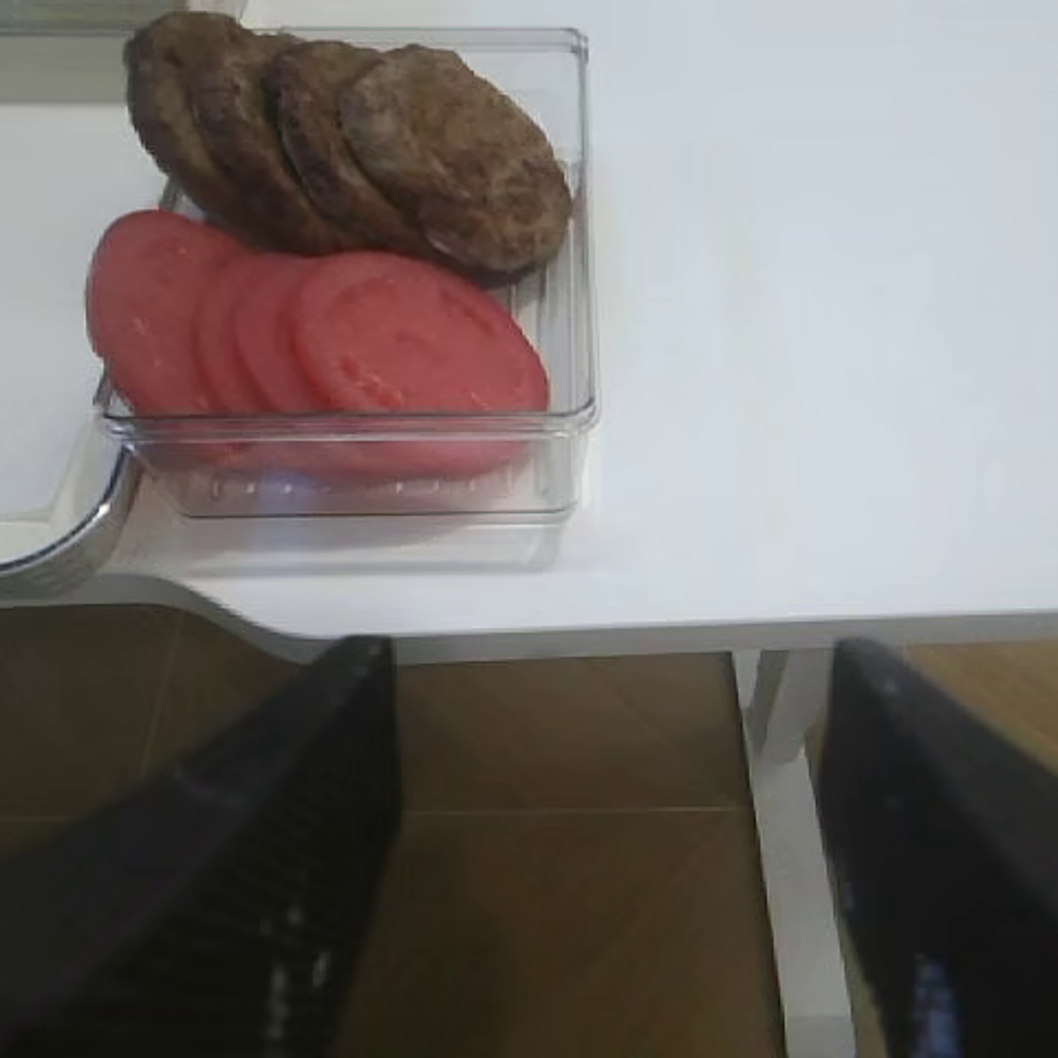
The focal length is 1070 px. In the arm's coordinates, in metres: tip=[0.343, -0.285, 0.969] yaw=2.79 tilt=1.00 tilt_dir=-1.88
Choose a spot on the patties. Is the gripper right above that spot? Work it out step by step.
Patties: pixel (351, 133)
Going straight down, the gripper lands at: (651, 998)
Offset right in the picture ≈ -0.086 m
Offset up in the picture ≈ 0.231 m
Picture right, in the arm's axes = (cos(yaw), sin(yaw)) = (cos(2.79), sin(2.79)) = (-0.939, 0.344)
Picture up, in the arm's axes = (-sin(yaw), cos(yaw)) = (-0.344, -0.939)
Move = offset right × picture right + offset up × picture up = -0.086 × (-0.939, 0.344) + 0.231 × (-0.344, -0.939) = (0.001, -0.246) m
Goal = tip + move = (0.343, -0.285) + (0.001, -0.246) = (0.344, -0.531) m
Length of the move = √(0.001² + (-0.246)²) = 0.246 m
Lined up (within 0.02 m)? 0.246 ≥ 0.02, so no
